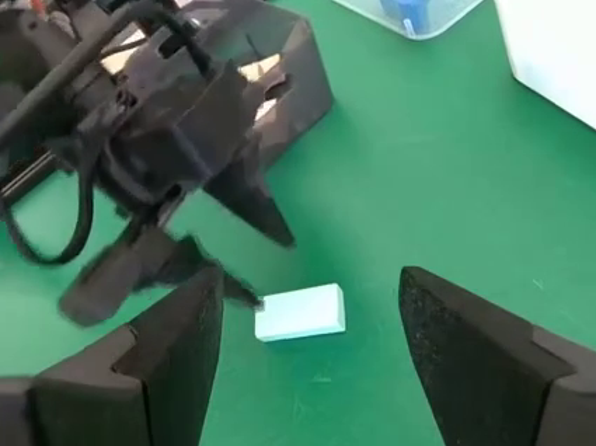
Can you tell how far the block is from the camera?
a: 0.311 m b: 0.194 m
a
Based on the wrist camera, what up or down move of the end effector aligns it with the block?
a: up 0.122 m b: down 0.122 m
b
